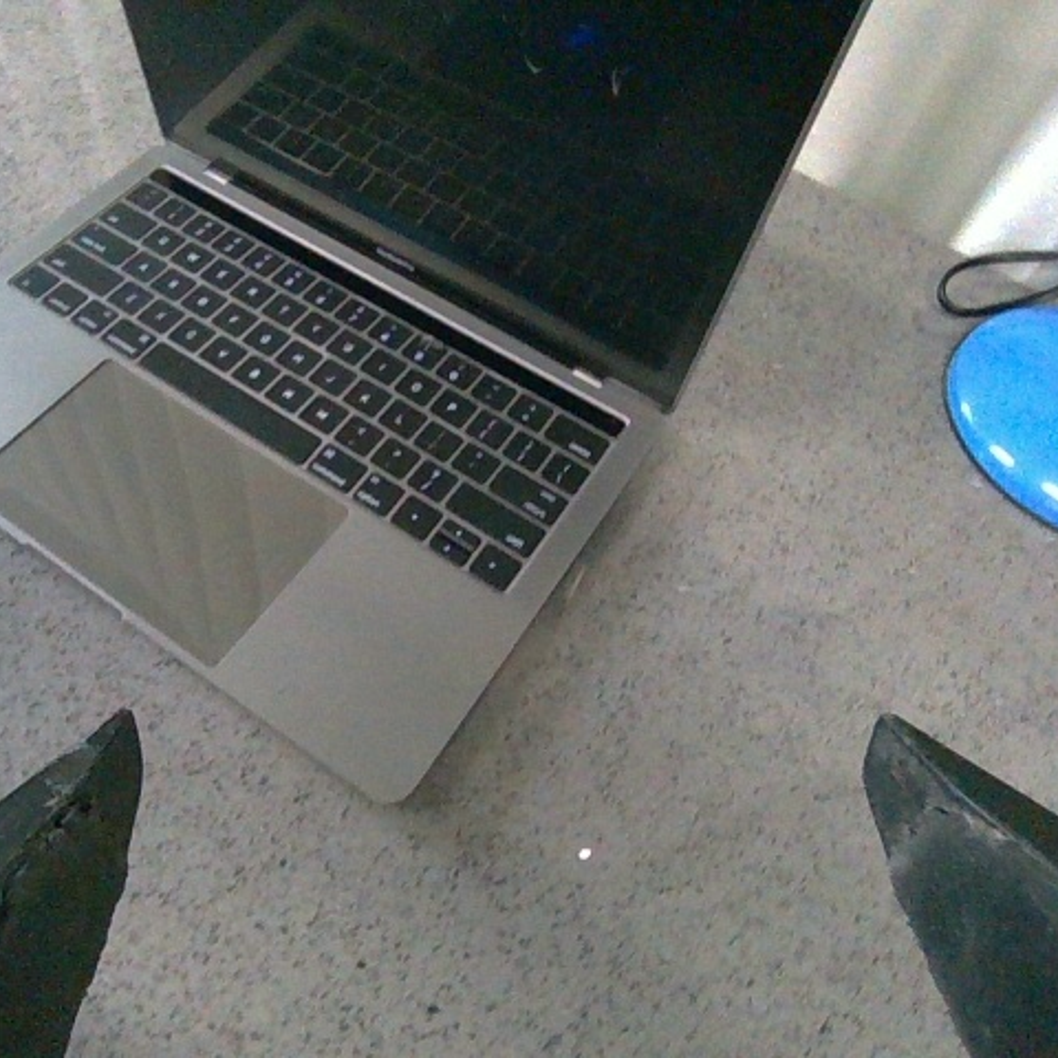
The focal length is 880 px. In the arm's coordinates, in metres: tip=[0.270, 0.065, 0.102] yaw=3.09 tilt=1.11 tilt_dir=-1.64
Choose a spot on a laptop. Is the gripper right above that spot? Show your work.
Laptop: pixel (318, 391)
Spot straight below the gripper: (401, 983)
Gap right in the image ~ -0.043 m
Gap up in the image ~ 0.230 m
Image right, in the arm's axes = (cos(yaw), sin(yaw)) = (cos(3.09), sin(3.09)) = (-0.999, 0.052)
Image up, in the arm's axes = (-sin(yaw), cos(yaw)) = (-0.052, -0.999)
Move = gap right * image right + gap up * image up = -0.043 * (-0.999, 0.052) + 0.230 * (-0.052, -0.999) = (0.031, -0.232) m
Target = tip + move = (0.270, 0.065) + (0.031, -0.232) = (0.301, -0.167) m
Length of the move = sqrt(0.031**2 + (-0.232)**2) = 0.234 m
Lined up (within 0.02 m)? 0.234 >= 0.02, so no
